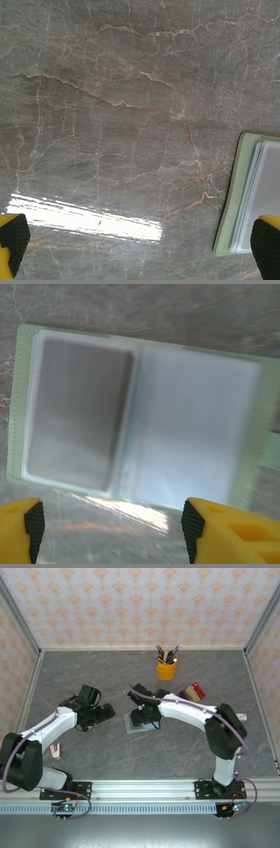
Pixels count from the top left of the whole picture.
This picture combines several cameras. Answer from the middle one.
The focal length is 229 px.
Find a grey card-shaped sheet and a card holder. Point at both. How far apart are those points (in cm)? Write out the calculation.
Grey card-shaped sheet: at (76, 409), depth ≈ 14.8 cm
Card holder: at (142, 418), depth ≈ 14.5 cm
Gap in the image plane ≈ 4.3 cm
Depth gap = 14.8 - 14.5 = 0.3 cm
Distance = √(gap in the image plane² + depth gap²) = √(4.3² + 0.3²) = 4.3 cm
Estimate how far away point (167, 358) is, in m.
0.138
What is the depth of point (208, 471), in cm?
14.6
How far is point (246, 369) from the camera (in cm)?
13.4
